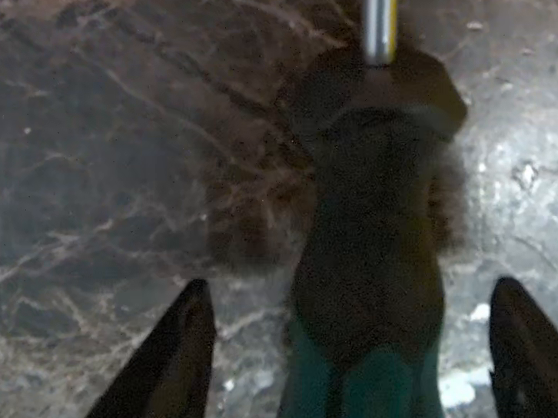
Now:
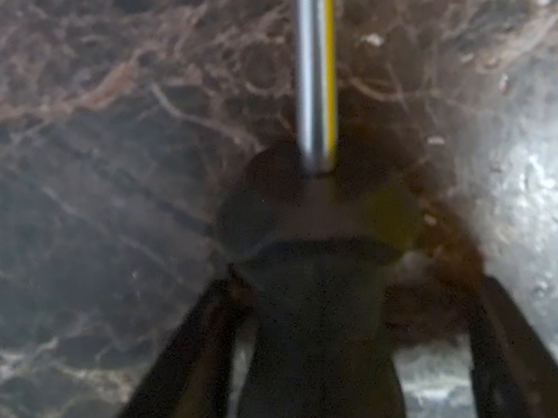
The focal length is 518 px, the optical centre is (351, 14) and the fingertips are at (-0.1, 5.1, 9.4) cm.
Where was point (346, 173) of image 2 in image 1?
[402, 52]
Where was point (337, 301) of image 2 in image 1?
[398, 170]
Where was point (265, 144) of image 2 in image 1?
[319, 28]
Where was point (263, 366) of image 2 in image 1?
[326, 234]
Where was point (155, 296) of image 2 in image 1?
[209, 176]
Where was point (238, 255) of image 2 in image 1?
[307, 128]
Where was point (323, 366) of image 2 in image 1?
[383, 231]
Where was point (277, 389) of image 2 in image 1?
[338, 252]
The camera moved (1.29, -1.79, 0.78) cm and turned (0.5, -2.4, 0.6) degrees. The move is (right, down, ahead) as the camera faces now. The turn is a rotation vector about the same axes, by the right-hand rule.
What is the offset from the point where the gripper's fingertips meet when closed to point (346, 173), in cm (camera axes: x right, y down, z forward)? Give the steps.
Same point in image 1: (402, 52)
Lens distortion: small
With the camera's turn undone = (402, 52) rotated by (-0.5, 2.4, -0.6) degrees = (424, 56)
Parallax in y = 56 - 173 = -117 px
Pixels from centre = 56 - 14 = 42 px
Depth = (focal length * move down - pixels from centre * move ahead) / parallax = (518 * (-1.79) - 42 * 0.78) / (-117) = (-927.22 - 32.76) / (-117) = -959.98 / (-117) = 8.2 cm
Right of the camera = (x - centre x) * depth / focal length = (346 - 351) * 8.2 / 518 = -0.1 cm
Down from the camera = (y - centre y) * depth / focal length = (173 - 14) * 8.2 / 518 = 2.5 cm
From the fingertips = (right, down, depth) - fingertips = (-0.1, 2.5, 8.2) - (-0.1, 5.1, 9.4) = (0.0, -2.6, -1.2) cm
Would the fingertips close on that exact spot? no
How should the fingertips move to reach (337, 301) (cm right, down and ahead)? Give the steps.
Same point in image 1: (398, 170)
Lens distortion: small
With the camera's turn undone = (398, 170) rotated by (-0.5, 2.4, -0.6) degrees = (422, 175)
Parallax in y = 175 - 301 = -126 px
Pixels from centre = 175 - 14 = 161 px
Depth = (focal length * move down - pixels from centre * move ahead) / parallax = (518 * (-1.79) - 161 * 0.78) / (-126) = (-927.22 - 125.58) / (-126) = -1052.8 / (-126) = 8.4 cm
Right of the camera ~ -0.2 cm
Down from the camera ~ 4.3 cm
From the fingertips = (right, down, depth) - fingertips = (-0.2, 4.3, 8.4) - (-0.1, 5.1, 9.4) = (-0.1, -0.8, -1.0) cm
Would the fingertips close on that exact spot? maybe
